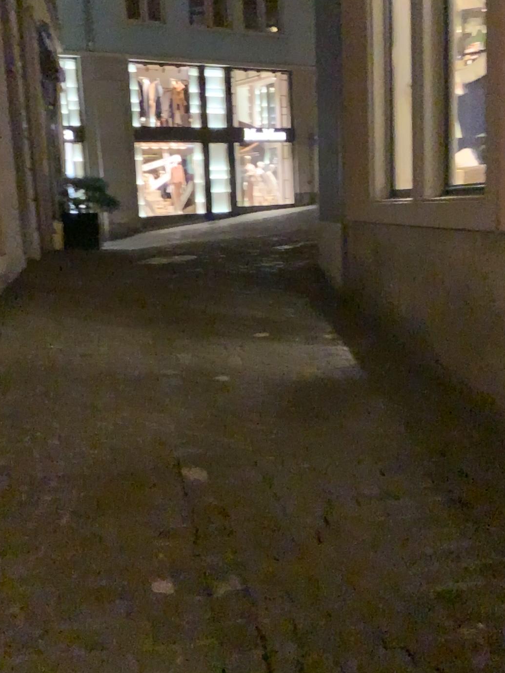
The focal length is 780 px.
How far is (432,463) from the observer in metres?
3.14

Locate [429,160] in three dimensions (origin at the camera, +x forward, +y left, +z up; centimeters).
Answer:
(443, -101, 101)

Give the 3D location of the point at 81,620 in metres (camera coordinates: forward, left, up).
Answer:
(2.25, 0.49, -0.81)

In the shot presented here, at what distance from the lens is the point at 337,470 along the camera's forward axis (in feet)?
10.3

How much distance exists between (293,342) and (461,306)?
4.42ft

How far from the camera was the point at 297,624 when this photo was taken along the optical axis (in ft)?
7.28

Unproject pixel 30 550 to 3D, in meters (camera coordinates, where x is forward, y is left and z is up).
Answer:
(2.62, 0.74, -0.72)

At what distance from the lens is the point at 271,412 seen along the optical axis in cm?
380

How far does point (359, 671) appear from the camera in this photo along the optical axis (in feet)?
6.62

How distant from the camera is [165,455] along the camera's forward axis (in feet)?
11.0

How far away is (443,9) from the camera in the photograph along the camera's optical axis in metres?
4.30

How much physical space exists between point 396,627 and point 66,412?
7.12ft

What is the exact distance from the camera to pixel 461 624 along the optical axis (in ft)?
7.12

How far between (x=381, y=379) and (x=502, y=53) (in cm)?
171

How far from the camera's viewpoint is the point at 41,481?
10.2 feet

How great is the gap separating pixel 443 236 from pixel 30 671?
291 centimetres

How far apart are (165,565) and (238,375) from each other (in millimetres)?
1905
